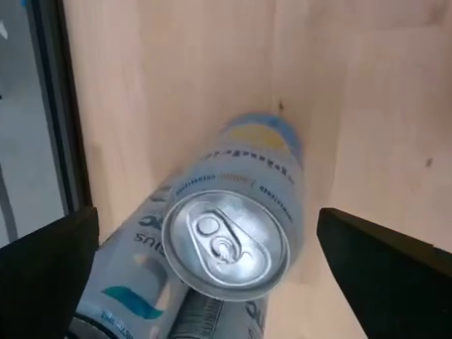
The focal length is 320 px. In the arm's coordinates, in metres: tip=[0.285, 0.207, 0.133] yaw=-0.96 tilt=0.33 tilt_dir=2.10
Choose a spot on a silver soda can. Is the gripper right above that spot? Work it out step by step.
Silver soda can: pixel (234, 226)
Where the gripper would land: (228, 198)
Error right in the image ≈ 0.003 m
Error up in the image ≈ -0.011 m
Image right, in the arm's axes = (cos(yaw), sin(yaw)) = (cos(-0.96), sin(-0.96)) = (0.574, -0.819)
Image up, in the arm's axes = (-sin(yaw), cos(yaw)) = (0.819, 0.574)
Move = error right × image right + error up × image up = 0.003 × (0.574, -0.819) + (-0.011) × (0.819, 0.574) = (-0.007, -0.009) m
Target = tip + move = (0.285, 0.207) + (-0.007, -0.009) = (0.278, 0.198) m
Length of the move = √((-0.007)² + (-0.009)²) = 0.011 m
Lined up (within 0.02 m)? 0.011 < 0.02, so yes
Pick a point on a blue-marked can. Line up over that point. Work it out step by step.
Blue-marked can: pixel (135, 292)
Where the gripper would land: (228, 198)
Error right in the image ≈ -0.037 m
Error up in the image ≈ -0.045 m
Image right, in the arm's axes = (cos(yaw), sin(yaw)) = (cos(-0.96), sin(-0.96)) = (0.574, -0.819)
Image up, in the arm's axes = (-sin(yaw), cos(yaw)) = (0.819, 0.574)
Move = error right × image right + error up × image up = -0.037 × (0.574, -0.819) + (-0.045) × (0.819, 0.574) = (-0.058, 0.004) m
Target = tip + move = (0.285, 0.207) + (-0.058, 0.004) = (0.227, 0.211) m
Length of the move = √((-0.058)² + 0.004²) = 0.058 m
Lined up already (within 0.02 m)? 0.058 ≥ 0.02, so no
